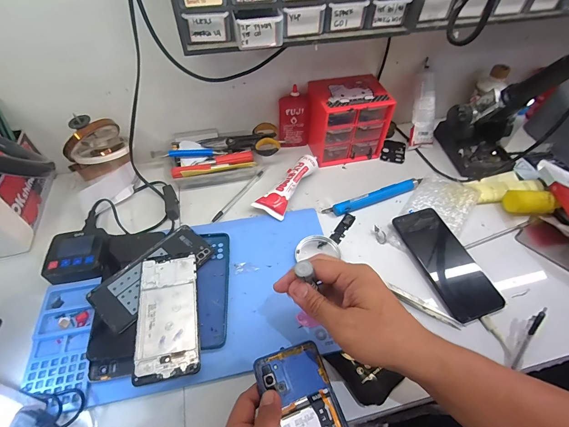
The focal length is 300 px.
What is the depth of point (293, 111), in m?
0.554
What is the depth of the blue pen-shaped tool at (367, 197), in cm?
51.0
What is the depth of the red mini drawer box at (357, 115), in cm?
56.4
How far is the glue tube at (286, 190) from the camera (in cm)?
51.0
